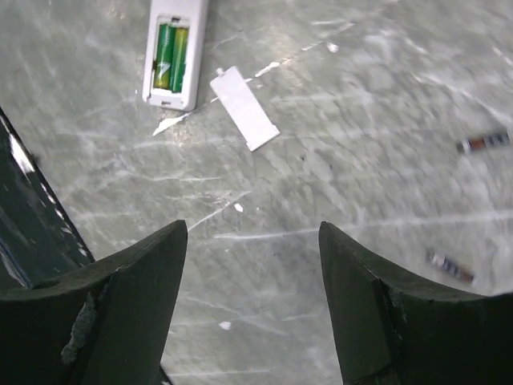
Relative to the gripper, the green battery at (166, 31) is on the left.
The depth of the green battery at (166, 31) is twenty-two centimetres.
